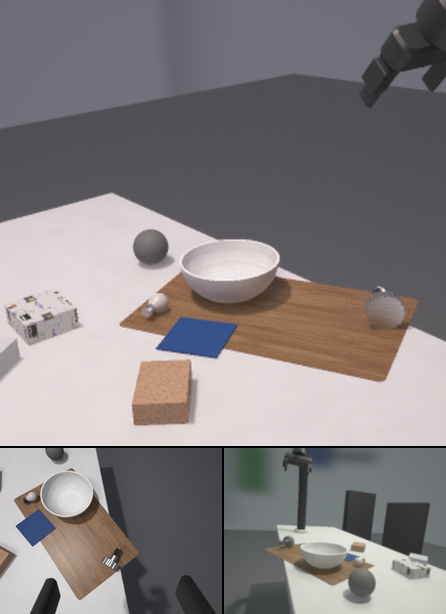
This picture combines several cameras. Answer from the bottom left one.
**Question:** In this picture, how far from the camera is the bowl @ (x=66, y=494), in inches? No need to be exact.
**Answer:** That's 17 in.

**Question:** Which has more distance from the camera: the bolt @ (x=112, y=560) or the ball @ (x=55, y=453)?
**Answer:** That's the ball.

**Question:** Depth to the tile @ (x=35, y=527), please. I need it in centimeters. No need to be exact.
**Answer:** The depth is 40 cm.

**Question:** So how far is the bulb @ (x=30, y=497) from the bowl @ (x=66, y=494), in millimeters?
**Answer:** Approximately 102 mm.

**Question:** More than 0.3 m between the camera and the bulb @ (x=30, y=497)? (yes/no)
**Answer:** yes

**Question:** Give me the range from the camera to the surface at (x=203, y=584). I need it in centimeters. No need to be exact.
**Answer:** About 106 cm.

